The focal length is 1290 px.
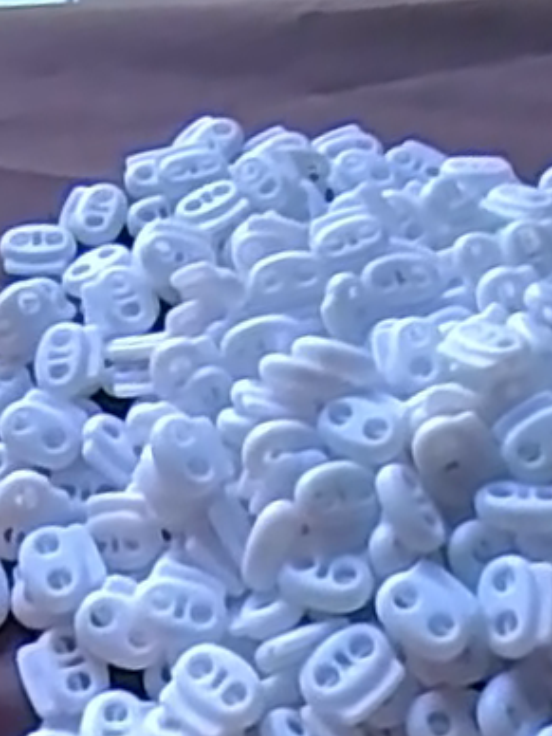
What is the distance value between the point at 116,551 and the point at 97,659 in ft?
0.091

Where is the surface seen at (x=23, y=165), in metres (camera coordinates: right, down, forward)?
(-0.081, -0.065, 0.406)

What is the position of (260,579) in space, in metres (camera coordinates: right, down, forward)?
(-0.004, 0.049, 0.308)

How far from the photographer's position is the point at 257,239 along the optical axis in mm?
358

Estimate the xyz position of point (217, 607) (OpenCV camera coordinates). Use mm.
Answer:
(-14, 55, 303)

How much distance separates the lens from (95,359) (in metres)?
0.347

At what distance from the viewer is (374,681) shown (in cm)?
28.7

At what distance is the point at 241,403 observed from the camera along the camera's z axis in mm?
326

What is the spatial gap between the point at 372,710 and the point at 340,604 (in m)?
0.024

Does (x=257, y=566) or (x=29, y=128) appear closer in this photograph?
(x=257, y=566)

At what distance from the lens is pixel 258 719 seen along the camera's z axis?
0.956 ft

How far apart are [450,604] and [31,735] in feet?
0.323

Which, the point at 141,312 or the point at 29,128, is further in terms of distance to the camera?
the point at 29,128

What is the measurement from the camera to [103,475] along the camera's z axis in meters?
0.333

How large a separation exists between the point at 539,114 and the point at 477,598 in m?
0.200

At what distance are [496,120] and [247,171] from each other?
99mm

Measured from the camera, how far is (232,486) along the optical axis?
1.040 ft

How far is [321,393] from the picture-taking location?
0.322 metres

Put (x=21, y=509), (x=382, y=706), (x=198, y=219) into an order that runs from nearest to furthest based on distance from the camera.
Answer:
1. (x=382, y=706)
2. (x=21, y=509)
3. (x=198, y=219)

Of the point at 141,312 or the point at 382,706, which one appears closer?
the point at 382,706

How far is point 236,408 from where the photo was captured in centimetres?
32.6

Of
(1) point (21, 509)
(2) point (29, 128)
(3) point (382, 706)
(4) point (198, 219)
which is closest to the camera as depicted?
(3) point (382, 706)
